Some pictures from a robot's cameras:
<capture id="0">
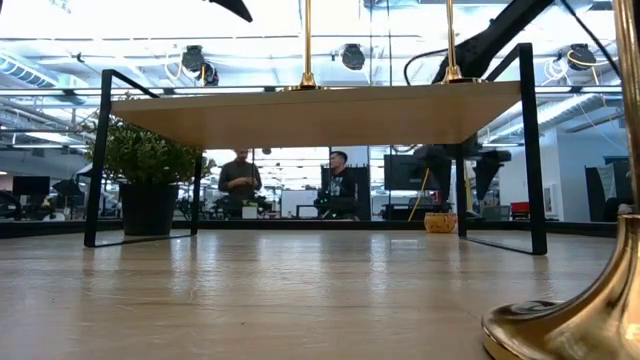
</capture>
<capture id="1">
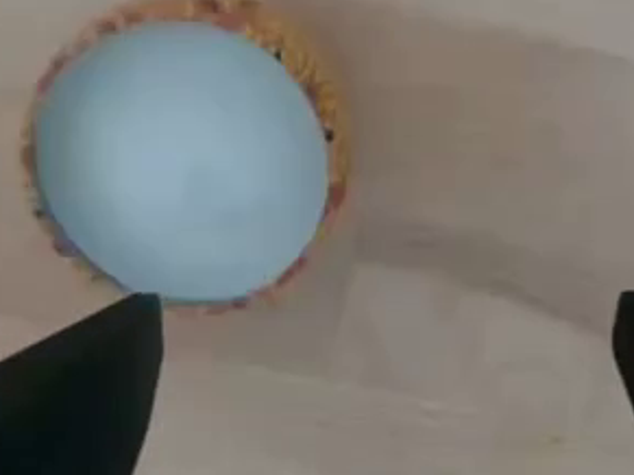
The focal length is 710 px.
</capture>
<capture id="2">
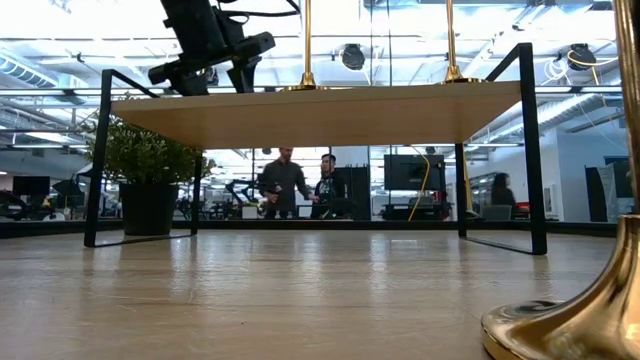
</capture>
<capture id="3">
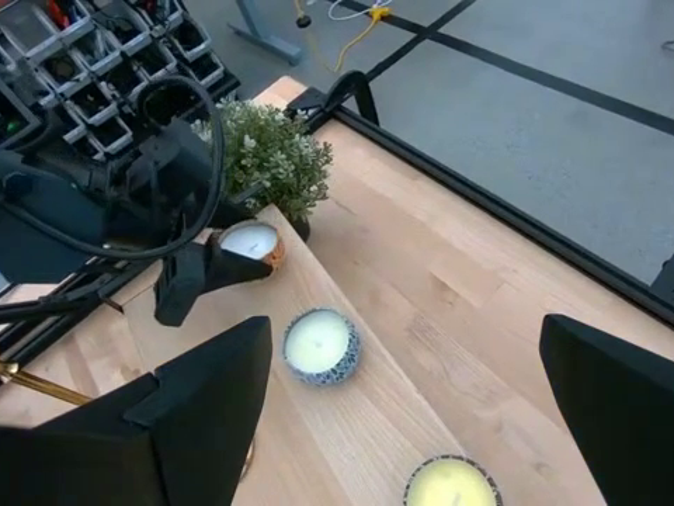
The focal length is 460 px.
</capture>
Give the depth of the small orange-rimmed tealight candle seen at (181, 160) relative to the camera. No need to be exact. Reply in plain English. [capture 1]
It's about 131 mm away.
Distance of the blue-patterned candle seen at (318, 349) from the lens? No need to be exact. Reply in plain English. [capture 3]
It's about 364 mm away.
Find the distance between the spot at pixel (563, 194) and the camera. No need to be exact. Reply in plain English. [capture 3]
Estimated at 1566 mm.
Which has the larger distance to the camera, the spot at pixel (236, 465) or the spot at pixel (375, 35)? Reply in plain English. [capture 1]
The spot at pixel (236, 465), by depth.
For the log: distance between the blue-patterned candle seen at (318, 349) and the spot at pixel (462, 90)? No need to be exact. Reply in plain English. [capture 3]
Somewhere around 1909 mm.
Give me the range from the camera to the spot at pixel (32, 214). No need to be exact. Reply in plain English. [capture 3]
About 266 mm from the camera.
